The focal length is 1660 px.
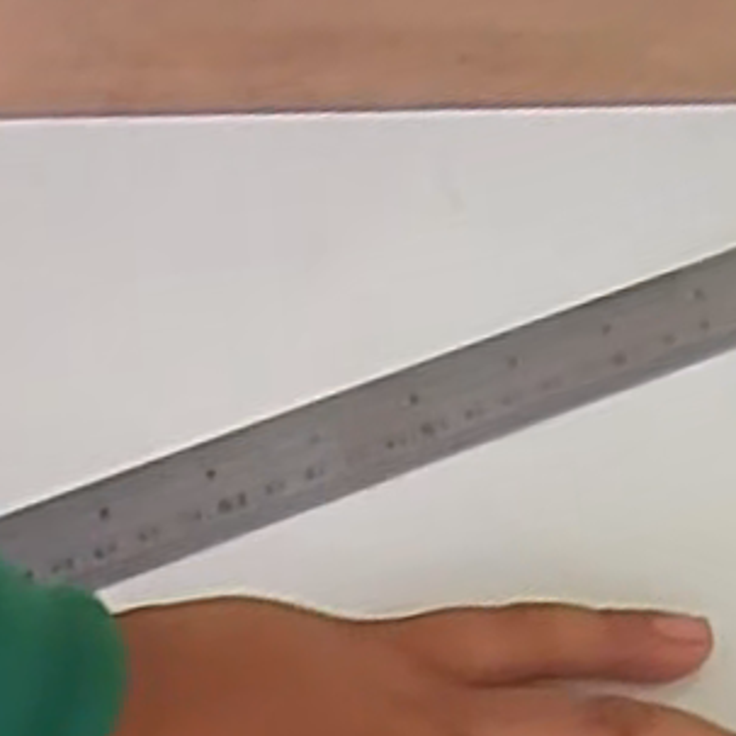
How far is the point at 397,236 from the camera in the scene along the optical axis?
0.429 m

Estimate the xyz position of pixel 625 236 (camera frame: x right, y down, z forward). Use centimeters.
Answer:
(6.5, -3.3, 42.0)

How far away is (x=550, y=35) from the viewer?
19.76 inches

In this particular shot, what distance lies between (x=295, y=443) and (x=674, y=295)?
101mm

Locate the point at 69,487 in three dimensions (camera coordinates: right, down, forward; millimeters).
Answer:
(-69, 28, 387)

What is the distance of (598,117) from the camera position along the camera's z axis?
45.7 cm

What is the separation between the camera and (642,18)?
507mm

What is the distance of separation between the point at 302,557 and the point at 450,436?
47 mm

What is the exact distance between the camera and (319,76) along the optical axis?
495mm

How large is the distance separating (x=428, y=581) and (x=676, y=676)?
0.057 metres

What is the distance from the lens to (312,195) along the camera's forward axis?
1.444 feet

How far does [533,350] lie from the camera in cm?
40.2

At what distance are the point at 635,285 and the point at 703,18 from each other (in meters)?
0.137

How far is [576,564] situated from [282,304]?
0.105 metres

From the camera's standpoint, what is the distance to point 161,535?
1.236 ft

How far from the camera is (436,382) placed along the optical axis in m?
0.398

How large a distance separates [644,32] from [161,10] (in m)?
0.148

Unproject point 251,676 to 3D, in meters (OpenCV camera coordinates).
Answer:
(-0.022, 0.059, 0.315)
